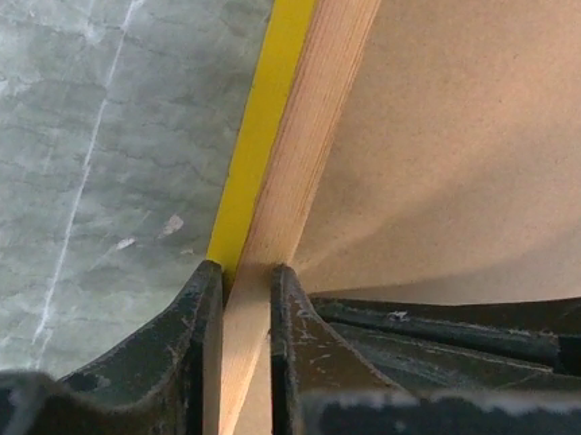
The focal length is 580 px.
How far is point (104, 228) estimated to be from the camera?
0.145 metres

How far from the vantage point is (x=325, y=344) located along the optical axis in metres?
0.092

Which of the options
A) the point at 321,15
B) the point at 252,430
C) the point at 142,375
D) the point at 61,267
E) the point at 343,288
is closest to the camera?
the point at 252,430

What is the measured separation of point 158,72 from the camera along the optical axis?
13.0 cm

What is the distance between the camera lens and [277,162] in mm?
139

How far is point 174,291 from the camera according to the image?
0.164 meters

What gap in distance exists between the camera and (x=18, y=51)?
0.116 meters

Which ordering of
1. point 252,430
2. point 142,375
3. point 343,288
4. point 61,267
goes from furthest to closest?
point 343,288, point 61,267, point 142,375, point 252,430

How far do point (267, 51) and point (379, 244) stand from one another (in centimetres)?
7.2

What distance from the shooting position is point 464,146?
0.560ft

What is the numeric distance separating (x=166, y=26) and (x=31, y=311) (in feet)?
0.267

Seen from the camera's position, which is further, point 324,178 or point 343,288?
point 343,288

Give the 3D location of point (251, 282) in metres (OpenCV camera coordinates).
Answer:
(-0.009, 0.014, 0.126)

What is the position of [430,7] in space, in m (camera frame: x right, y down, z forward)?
(0.034, -0.052, 0.143)

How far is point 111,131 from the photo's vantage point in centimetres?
13.3

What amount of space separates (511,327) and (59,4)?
126 mm

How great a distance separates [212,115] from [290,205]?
0.029 m

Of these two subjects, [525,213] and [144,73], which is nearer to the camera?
[144,73]

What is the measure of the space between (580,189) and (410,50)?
92 mm

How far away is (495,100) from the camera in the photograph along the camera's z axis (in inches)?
6.55

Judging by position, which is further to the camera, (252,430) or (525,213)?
(525,213)

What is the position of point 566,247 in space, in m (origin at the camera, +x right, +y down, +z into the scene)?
(0.100, 0.011, 0.213)

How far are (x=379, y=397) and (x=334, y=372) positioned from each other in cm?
4.9
